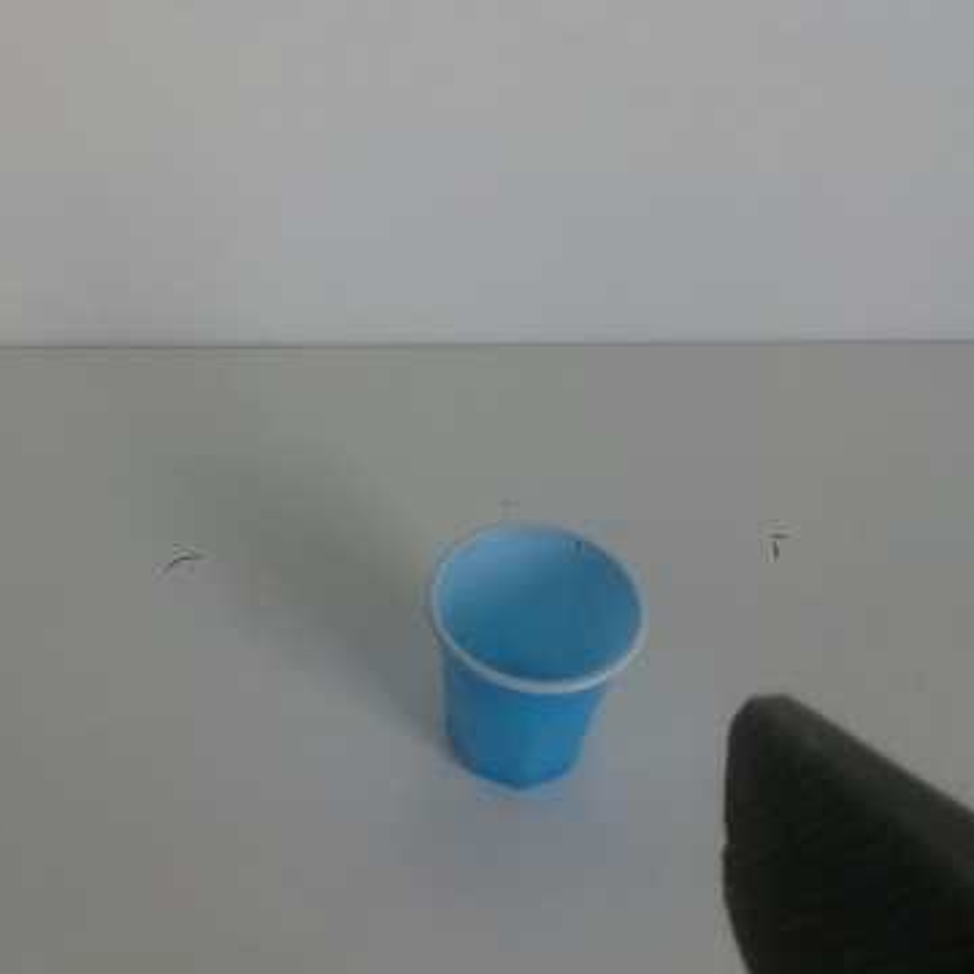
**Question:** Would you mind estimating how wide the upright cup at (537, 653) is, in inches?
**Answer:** The upright cup at (537, 653) measures 2.5 in across.

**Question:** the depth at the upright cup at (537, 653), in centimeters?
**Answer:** The z-distance from the camera to the upright cup at (537, 653) is 45.9 cm.

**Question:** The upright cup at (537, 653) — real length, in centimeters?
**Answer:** In the real world, the longest dimension of the upright cup at (537, 653) is about 9.0 cm.

